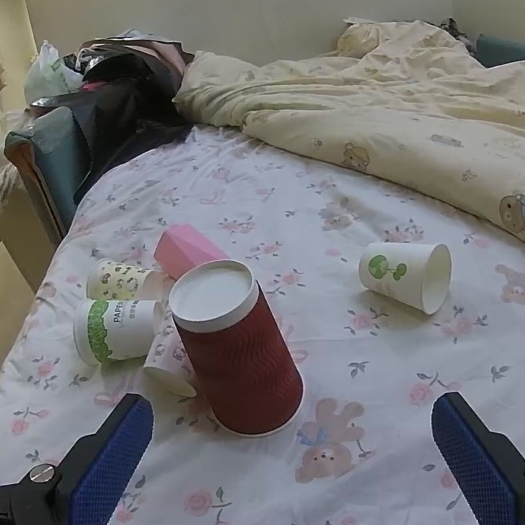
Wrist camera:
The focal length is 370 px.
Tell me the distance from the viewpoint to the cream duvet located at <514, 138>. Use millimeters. Around 510 millimeters.
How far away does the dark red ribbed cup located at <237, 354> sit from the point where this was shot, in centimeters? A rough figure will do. Around 23 centimeters.
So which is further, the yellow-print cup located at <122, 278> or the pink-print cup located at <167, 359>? The yellow-print cup is the more distant one.
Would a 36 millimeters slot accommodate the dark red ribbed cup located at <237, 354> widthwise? nope
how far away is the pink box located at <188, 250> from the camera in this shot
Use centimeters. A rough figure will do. 40 centimeters from the camera.
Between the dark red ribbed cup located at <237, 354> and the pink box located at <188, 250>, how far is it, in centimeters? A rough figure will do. I get 21 centimeters.
